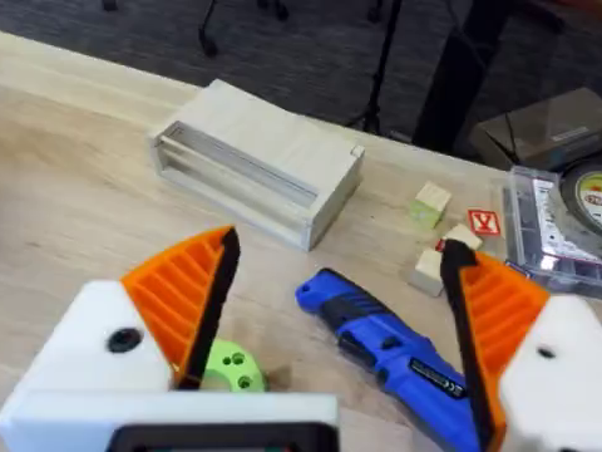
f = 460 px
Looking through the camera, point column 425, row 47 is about 223.2 centimeters away.
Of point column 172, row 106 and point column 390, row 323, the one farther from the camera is point column 172, row 106.
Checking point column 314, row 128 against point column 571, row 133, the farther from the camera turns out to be point column 571, row 133.
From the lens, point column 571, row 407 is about 10.3 centimeters away.
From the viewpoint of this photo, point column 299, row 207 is 43.2 centimeters away.
